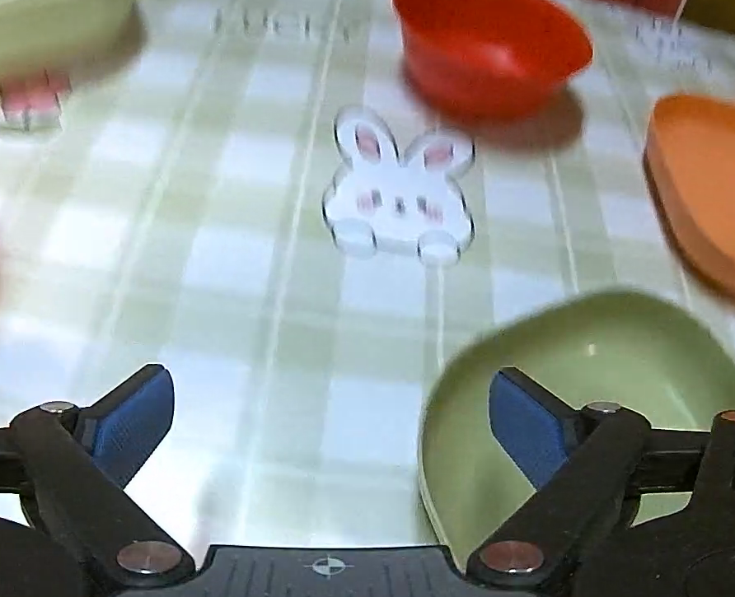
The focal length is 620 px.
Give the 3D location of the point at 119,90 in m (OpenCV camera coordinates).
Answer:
(-0.139, -0.115, 0.311)

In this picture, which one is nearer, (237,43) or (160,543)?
(160,543)

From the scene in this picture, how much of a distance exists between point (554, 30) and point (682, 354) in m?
0.213

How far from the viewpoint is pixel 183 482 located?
0.207 metres

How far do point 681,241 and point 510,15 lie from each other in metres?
0.177

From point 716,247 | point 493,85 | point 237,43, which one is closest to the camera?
point 716,247

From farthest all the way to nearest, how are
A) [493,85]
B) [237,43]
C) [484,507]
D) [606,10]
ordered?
1. [606,10]
2. [237,43]
3. [493,85]
4. [484,507]

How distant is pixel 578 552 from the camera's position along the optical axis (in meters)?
0.067

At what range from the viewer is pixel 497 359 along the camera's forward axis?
230 mm

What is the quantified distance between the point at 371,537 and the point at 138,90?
0.858ft

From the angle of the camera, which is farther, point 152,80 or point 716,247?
point 152,80

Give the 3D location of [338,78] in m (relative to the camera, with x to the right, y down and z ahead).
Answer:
(-0.016, -0.127, 0.341)

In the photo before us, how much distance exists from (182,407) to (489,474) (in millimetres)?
117

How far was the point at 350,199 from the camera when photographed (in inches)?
11.46

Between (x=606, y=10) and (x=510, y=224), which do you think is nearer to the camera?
(x=510, y=224)

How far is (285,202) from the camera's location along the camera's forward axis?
0.284 m

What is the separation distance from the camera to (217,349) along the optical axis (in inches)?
9.39

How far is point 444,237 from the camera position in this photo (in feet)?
0.943

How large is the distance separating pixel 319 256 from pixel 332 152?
6.7 centimetres

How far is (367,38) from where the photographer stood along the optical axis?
37.0cm

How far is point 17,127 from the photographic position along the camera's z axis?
11.18 inches

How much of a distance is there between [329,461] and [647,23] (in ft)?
1.537

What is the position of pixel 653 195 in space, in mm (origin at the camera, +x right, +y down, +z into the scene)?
(168, -56, 328)
